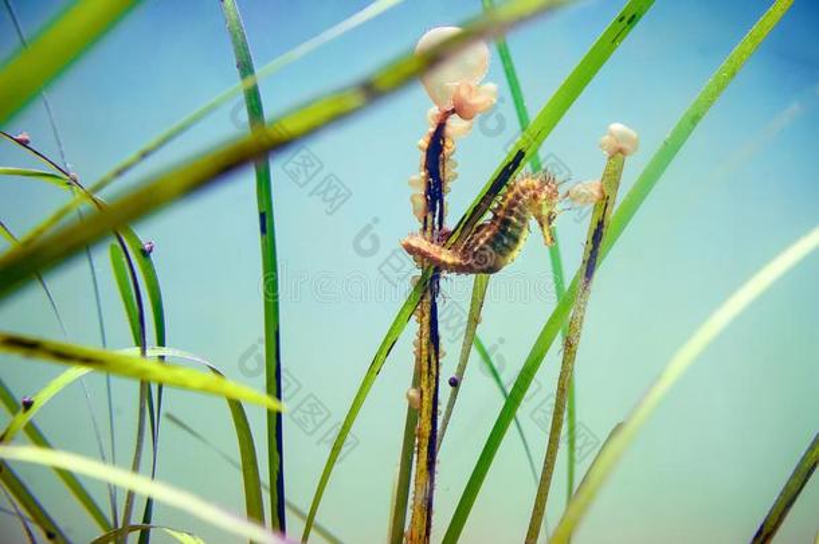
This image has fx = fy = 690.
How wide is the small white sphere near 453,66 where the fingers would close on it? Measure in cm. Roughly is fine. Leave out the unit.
3

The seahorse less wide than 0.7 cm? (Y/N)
N.

